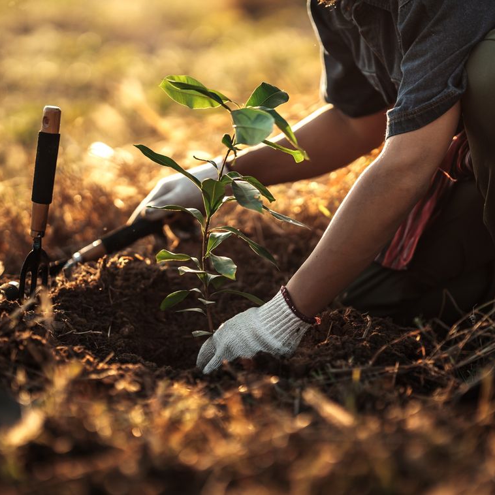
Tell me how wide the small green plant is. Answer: 0.26 m
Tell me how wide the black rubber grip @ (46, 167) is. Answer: 0.03 m
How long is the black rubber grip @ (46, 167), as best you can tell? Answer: 0.12 m
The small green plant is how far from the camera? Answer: 1.63 m
